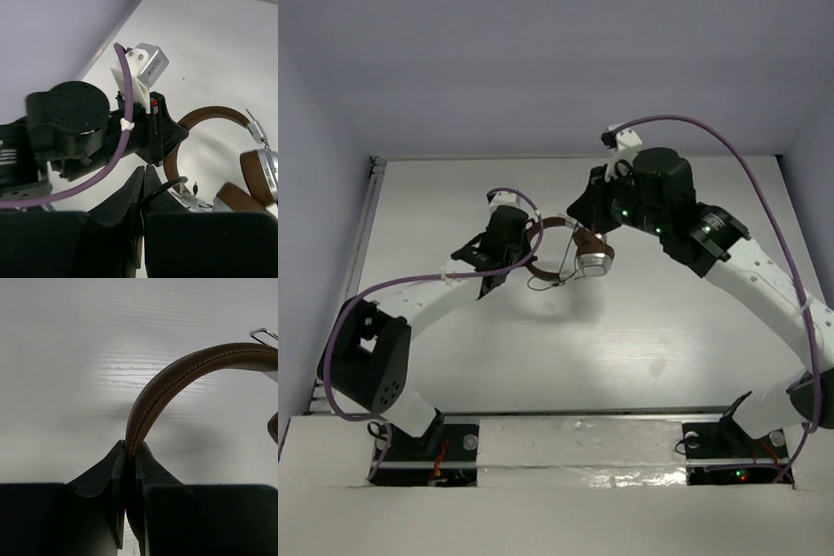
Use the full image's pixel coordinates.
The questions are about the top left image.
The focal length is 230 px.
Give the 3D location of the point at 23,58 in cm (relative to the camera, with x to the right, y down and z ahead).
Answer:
(-29.9, -20.9, 61.3)

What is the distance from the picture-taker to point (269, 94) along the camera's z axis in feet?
1.44

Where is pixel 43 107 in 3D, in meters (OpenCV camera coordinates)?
(-0.078, -0.026, 0.192)

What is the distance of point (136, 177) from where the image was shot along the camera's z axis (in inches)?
4.70

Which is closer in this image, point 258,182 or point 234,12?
point 258,182

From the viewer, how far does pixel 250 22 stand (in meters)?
0.51

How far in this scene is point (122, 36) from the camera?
65.9cm

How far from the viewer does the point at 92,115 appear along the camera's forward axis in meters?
0.20

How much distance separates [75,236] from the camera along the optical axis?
3.2 centimetres

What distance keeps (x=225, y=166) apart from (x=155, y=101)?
0.784 feet

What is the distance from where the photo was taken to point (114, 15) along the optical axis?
0.72 m

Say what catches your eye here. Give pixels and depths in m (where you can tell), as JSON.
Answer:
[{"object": "thin dark cord", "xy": [167, 185]}, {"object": "ear cups", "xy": [269, 173], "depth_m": 0.244}]

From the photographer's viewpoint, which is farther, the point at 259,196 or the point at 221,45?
the point at 221,45

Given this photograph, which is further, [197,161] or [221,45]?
[221,45]

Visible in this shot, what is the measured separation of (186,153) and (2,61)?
501 millimetres

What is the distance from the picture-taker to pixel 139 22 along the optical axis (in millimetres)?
650

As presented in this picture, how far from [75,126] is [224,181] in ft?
1.09

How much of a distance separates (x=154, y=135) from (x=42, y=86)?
1.712 ft
